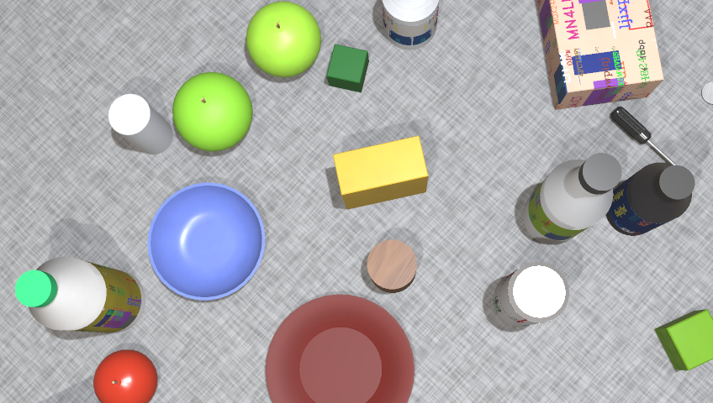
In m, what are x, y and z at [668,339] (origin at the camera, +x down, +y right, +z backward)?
(0.134, 0.302, -0.851)

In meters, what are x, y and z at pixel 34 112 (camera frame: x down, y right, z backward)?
(-0.097, -0.350, -0.956)

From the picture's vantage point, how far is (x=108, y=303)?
31.56 inches

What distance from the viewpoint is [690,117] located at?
91.8 cm

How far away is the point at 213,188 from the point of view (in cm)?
90.4

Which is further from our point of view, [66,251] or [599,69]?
[66,251]

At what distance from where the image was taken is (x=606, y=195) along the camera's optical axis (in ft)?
2.42

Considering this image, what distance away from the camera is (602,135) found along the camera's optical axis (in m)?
0.92

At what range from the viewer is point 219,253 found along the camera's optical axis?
3.005 feet

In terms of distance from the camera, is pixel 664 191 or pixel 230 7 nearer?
pixel 664 191

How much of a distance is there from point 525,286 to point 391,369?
0.19 metres

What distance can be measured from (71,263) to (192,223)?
0.17 metres

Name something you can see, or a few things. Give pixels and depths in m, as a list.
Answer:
- box (382, 172): 0.834 m
- screwdriver (635, 129): 0.903 m

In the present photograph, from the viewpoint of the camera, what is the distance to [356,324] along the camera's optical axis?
0.89m

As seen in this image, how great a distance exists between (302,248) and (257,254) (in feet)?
0.16

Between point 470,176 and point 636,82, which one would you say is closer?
point 636,82

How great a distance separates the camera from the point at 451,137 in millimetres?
928

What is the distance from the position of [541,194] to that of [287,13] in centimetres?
31.4
